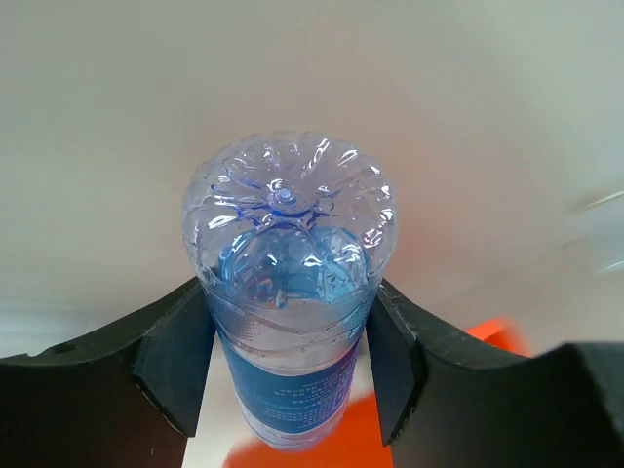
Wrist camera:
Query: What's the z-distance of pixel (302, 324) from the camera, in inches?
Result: Looks like 4.4 inches.
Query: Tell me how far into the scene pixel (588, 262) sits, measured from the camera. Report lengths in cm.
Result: Around 72.9 centimeters.
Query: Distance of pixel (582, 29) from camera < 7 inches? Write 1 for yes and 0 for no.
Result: 0
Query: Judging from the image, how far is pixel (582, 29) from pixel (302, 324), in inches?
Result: Just about 15.7 inches.
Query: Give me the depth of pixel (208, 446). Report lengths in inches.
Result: Around 4.0 inches.
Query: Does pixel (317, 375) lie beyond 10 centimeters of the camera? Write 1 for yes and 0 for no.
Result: 1
